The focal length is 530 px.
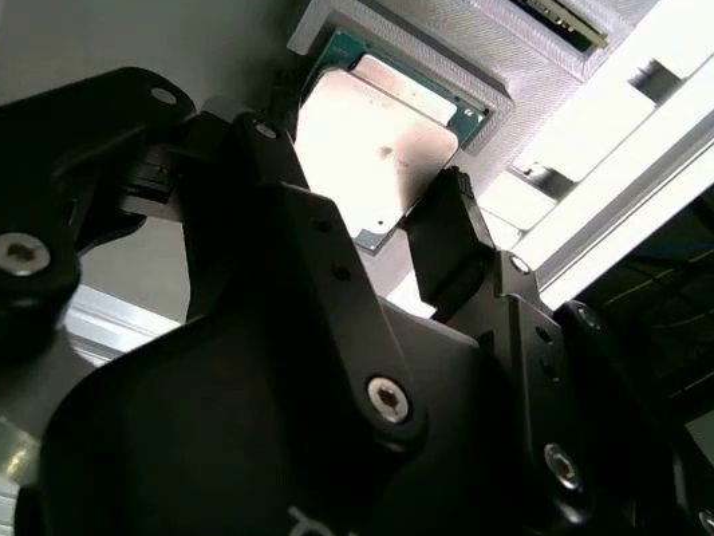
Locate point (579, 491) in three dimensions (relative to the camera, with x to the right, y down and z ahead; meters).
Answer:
(0.031, 0.031, 0.076)

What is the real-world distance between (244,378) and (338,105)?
0.082 m

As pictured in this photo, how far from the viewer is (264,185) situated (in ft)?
0.314

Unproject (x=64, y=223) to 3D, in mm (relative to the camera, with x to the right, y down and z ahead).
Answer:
(-40, -6, 70)

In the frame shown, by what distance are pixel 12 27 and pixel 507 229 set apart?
0.524ft

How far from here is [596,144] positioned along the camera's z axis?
166 millimetres

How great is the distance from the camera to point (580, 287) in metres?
0.202

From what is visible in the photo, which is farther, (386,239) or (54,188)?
(386,239)

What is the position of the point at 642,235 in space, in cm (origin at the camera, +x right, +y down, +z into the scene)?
(9.8, -1.1, 18.7)

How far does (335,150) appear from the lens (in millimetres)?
139

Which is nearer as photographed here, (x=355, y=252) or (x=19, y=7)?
(x=355, y=252)

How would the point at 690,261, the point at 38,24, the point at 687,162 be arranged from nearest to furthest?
the point at 38,24
the point at 687,162
the point at 690,261

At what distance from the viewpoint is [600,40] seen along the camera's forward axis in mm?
108

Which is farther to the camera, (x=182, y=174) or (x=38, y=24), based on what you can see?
(x=38, y=24)

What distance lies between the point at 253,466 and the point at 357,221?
9.9cm

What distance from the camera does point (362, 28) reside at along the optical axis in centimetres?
12.3

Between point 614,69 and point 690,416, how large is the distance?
1.184 metres

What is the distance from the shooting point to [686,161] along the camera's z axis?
16.9 cm

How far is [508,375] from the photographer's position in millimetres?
91

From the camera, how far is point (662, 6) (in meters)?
0.140

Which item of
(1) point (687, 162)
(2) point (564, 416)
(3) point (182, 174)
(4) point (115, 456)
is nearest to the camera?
(4) point (115, 456)

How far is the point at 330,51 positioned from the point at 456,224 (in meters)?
0.054

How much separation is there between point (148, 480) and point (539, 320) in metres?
0.078
